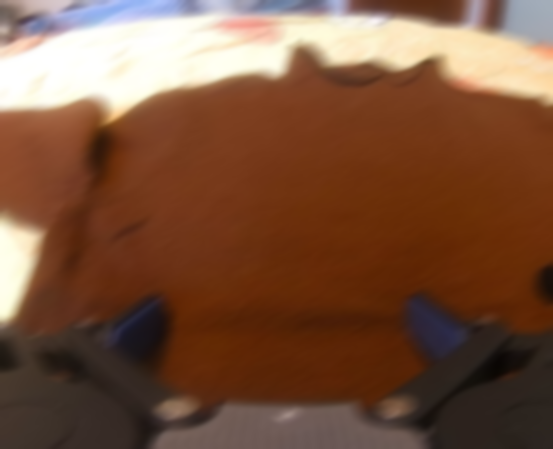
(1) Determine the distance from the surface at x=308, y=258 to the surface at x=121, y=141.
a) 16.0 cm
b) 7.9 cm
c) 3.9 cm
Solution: a
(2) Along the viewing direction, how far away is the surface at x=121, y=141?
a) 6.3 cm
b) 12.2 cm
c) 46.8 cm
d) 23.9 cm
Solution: d
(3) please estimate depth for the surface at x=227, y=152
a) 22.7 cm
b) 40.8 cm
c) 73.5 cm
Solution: a
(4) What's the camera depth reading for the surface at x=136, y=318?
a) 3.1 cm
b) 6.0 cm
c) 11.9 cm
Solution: c
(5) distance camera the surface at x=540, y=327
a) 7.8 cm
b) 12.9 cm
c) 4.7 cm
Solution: b
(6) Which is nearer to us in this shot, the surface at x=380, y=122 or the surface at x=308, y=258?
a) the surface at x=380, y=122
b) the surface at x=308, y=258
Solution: b
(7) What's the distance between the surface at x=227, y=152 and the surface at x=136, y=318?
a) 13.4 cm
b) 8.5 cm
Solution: a
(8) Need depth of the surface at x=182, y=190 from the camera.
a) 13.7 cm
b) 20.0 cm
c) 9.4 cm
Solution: b
